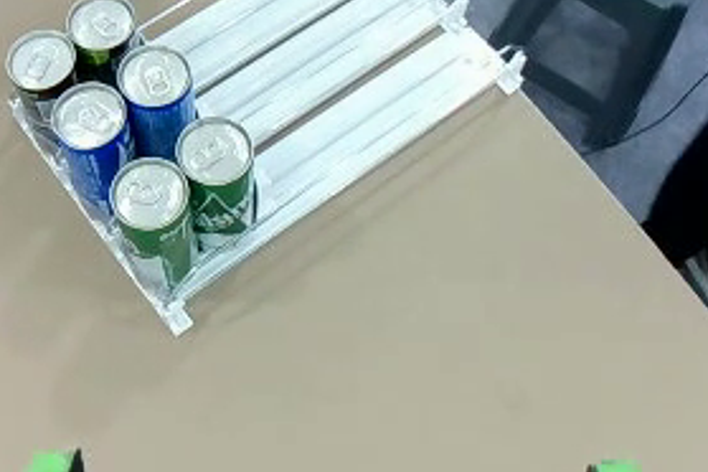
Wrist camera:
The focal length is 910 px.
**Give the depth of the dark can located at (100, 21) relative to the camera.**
65.6 cm

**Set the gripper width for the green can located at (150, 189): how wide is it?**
4.5 cm

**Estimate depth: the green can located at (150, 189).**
58.9 cm

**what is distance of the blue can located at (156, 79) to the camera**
62.0 cm

